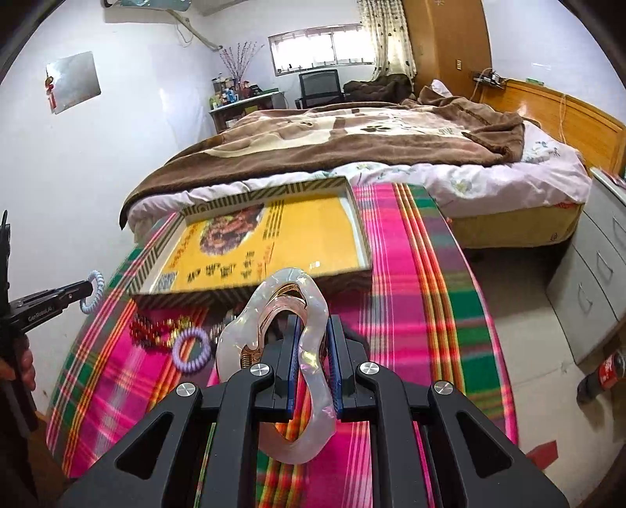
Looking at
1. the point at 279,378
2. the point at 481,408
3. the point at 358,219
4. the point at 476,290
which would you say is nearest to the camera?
the point at 279,378

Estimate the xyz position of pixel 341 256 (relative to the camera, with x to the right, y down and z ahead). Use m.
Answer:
(0.037, -0.007, 0.295)

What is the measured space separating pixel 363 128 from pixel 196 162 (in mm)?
752

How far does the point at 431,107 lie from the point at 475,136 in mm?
681

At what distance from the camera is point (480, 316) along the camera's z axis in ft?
0.646

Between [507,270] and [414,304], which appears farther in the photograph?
[507,270]

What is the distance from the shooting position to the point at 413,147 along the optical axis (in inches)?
29.01

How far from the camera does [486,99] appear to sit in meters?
1.195

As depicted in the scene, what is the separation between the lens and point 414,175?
0.552 m

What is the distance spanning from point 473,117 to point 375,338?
145.5 centimetres

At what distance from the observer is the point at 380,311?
230 millimetres

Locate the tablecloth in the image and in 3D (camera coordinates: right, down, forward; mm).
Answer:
[410,281], at (110, 21, 250)

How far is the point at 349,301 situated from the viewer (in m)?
0.246

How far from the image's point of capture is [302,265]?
294 mm

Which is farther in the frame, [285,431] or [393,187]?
[393,187]

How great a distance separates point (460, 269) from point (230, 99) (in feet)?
9.090

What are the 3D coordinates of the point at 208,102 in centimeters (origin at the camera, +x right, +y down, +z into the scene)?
(-111.4, -174.4, 202.0)

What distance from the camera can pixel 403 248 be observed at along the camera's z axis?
0.290 meters
